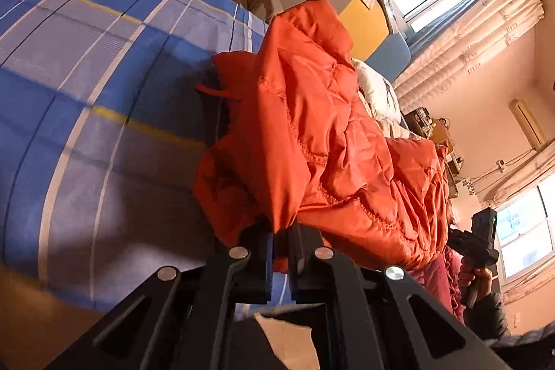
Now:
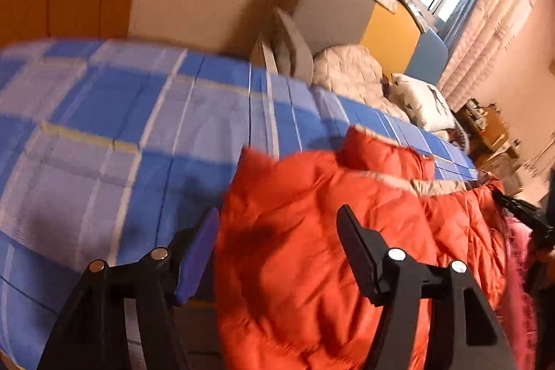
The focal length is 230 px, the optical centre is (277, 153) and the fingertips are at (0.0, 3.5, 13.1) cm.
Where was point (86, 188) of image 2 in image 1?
[91, 35]
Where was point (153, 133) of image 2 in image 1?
[156, 18]
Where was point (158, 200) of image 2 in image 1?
[152, 57]
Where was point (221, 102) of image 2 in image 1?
[212, 16]
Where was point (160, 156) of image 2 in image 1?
[160, 32]
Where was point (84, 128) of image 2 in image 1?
[95, 0]
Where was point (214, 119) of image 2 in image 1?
[205, 24]
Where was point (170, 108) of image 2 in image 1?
[172, 7]
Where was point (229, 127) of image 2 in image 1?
[217, 31]
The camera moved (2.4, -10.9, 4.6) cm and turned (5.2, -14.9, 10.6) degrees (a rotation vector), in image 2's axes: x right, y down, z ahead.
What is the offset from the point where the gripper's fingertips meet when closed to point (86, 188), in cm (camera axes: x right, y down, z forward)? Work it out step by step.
Same point in image 1: (91, 35)
Lens distortion: too large to triangulate
Depth by eye ≈ 16.9 cm
Right of the camera ≈ -19.2 cm
Down from the camera ≈ 3.5 cm
From the fingertips = (right, down, depth) − fingertips = (-19.2, 3.5, 16.9) − (0.0, 3.5, 13.1) = (-19.2, 0.0, 3.8) cm
Between the fingers? no
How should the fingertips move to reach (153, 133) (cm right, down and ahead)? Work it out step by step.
Same point in image 1: (156, 18)
Lens distortion: too large to triangulate
Depth by eye ≈ 24.5 cm
Right of the camera ≈ -14.7 cm
Down from the camera ≈ -2.4 cm
From the fingertips = (right, down, depth) − fingertips = (-14.7, -2.4, 24.5) − (0.0, 3.5, 13.1) = (-14.7, -5.9, 11.4) cm
Between the fingers? no
